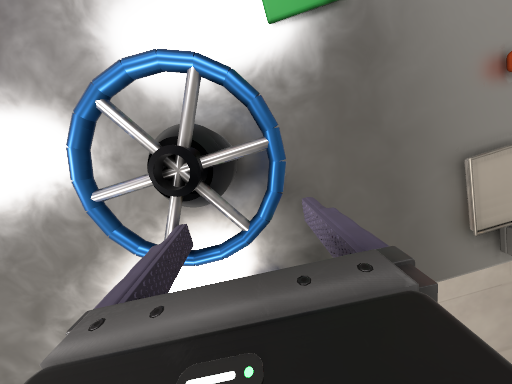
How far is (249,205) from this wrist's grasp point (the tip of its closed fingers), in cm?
10.4

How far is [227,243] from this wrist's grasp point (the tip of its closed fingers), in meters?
0.029

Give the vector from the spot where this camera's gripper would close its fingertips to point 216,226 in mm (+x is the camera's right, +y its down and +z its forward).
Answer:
(-52, 24, 110)

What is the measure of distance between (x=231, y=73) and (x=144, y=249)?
0.177 meters

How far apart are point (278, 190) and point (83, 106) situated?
175mm

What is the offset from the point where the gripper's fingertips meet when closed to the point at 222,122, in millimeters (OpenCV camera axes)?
(-37, -125, 78)

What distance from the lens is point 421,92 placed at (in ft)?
0.852

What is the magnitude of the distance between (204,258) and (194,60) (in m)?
0.172

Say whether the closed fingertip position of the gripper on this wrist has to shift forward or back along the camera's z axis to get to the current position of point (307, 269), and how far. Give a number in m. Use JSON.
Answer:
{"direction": "back", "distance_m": 0.115}

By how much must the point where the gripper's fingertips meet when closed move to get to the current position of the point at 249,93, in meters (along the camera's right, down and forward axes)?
(0.004, -0.110, -0.028)

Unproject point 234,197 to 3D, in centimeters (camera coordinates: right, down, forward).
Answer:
(-3.2, 0.8, 28.4)

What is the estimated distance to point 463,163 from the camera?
282 millimetres

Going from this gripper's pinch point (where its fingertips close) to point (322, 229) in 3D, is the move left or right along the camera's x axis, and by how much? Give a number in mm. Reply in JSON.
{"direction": "right", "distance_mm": 56}

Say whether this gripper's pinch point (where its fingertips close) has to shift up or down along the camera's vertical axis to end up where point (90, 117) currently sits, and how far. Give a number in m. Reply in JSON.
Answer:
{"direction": "up", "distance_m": 0.092}

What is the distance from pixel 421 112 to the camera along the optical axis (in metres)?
0.265

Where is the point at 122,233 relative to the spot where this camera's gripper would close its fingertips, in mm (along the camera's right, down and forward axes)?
(-118, 10, -2)

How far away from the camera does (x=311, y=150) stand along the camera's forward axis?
27.2cm

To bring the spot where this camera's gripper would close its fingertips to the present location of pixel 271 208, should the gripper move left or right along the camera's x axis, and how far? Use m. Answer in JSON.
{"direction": "right", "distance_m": 0.023}

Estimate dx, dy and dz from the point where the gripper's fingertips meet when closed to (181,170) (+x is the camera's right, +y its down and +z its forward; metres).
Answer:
(-0.057, -0.048, -0.014)

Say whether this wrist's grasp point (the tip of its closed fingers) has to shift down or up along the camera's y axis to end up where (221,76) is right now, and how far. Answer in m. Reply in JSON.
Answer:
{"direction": "up", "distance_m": 0.122}
